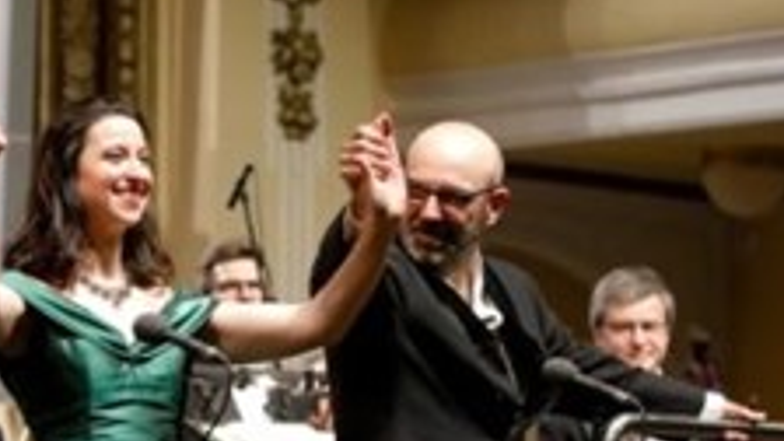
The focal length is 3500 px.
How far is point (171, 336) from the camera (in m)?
4.574
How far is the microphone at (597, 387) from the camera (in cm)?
505.9
